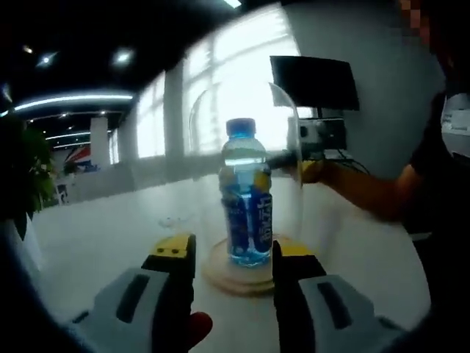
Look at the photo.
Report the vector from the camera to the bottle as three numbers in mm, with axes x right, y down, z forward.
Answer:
(8, 3, 185)
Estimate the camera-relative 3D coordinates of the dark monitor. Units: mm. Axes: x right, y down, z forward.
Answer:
(515, -582, 819)
